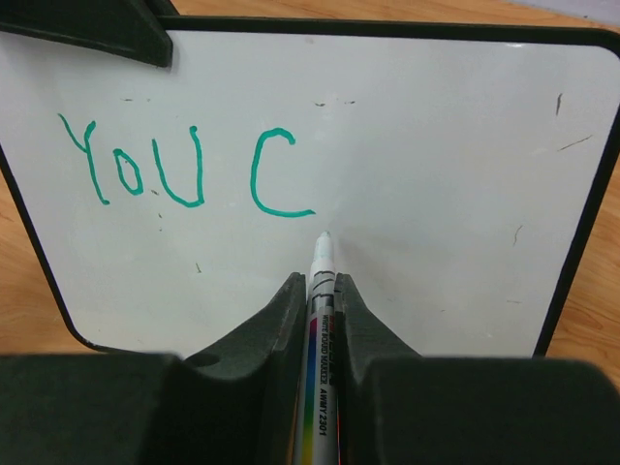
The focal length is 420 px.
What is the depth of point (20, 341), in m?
0.318
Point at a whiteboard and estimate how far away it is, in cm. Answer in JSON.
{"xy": [426, 145], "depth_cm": 17.6}
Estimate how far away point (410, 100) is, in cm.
16.7
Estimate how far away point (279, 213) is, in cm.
20.6
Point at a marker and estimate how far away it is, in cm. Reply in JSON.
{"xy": [316, 431], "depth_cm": 9.1}
